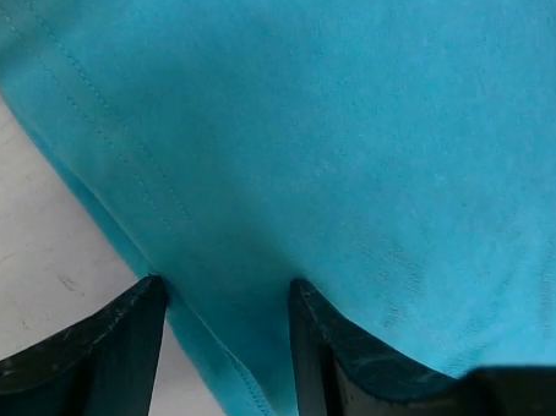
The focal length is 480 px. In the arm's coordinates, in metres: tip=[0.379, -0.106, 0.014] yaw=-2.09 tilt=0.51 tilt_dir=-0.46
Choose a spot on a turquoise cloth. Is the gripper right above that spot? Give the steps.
Turquoise cloth: pixel (396, 122)
Where the gripper would land: (225, 288)
Error right in the image ~ 0.048 m
Error up in the image ~ 0.051 m
Image right, in the arm's axes = (cos(yaw), sin(yaw)) = (cos(-2.09), sin(-2.09)) = (-0.496, -0.868)
Image up, in the arm's axes = (-sin(yaw), cos(yaw)) = (0.868, -0.496)
Move = error right * image right + error up * image up = 0.048 * (-0.496, -0.868) + 0.051 * (0.868, -0.496) = (0.020, -0.067) m
Target = tip + move = (0.379, -0.106) + (0.020, -0.067) = (0.399, -0.173) m
Length of the move = sqrt(0.020**2 + (-0.067)**2) = 0.070 m
Lined up (within 0.02 m)? 0.070 >= 0.02, so no
